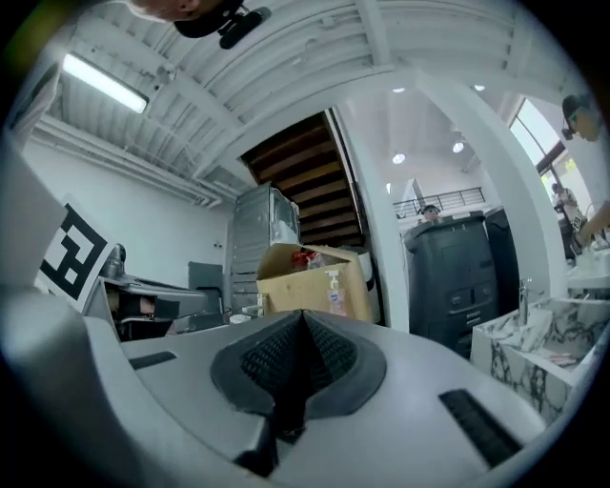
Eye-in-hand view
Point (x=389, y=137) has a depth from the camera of 11.3 feet.
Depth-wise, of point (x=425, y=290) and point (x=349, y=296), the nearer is point (x=349, y=296).
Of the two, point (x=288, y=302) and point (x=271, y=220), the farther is point (x=271, y=220).
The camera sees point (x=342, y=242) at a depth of 8.1 feet.
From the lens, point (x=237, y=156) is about 5.3 feet away.
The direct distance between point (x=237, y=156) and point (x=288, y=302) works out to 6.1 feet.
